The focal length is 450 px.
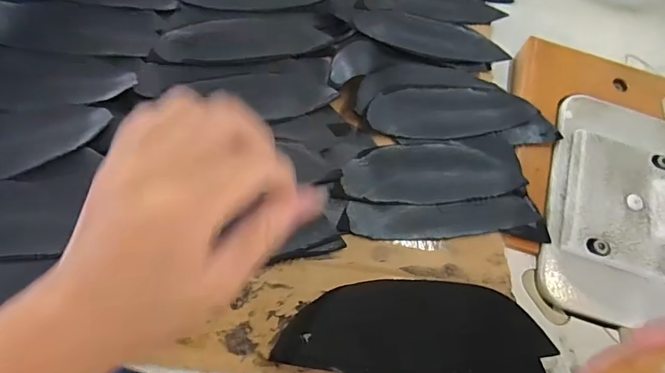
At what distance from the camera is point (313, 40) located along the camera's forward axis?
364 mm

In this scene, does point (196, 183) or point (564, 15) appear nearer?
point (196, 183)

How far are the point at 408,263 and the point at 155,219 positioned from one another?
0.187 meters

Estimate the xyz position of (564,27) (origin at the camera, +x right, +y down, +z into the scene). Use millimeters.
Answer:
(236, -162, 456)

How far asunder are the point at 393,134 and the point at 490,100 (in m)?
0.085

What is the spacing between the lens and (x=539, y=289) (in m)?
0.317

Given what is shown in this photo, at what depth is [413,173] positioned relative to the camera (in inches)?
13.08

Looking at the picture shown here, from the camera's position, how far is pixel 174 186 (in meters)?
0.161

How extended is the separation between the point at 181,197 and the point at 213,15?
0.826 feet

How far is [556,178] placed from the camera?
344 mm

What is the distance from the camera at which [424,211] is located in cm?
31.9

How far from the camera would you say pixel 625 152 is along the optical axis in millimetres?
347

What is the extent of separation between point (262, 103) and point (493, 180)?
18.2 centimetres

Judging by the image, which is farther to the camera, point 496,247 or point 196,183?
point 496,247

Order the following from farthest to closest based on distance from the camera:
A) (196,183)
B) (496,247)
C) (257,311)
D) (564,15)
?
(564,15) → (496,247) → (257,311) → (196,183)

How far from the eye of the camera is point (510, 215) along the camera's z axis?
1.055 feet

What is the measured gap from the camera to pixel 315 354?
0.266 meters

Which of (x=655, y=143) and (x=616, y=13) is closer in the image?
(x=655, y=143)

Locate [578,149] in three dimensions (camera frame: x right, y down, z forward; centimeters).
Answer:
(19.0, -2.8, 34.6)

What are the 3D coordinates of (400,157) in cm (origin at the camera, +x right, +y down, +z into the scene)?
(5.1, -2.2, 33.7)

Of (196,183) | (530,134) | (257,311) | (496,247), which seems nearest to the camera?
(196,183)

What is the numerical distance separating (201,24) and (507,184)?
268mm

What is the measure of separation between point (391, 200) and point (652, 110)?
9.88 inches
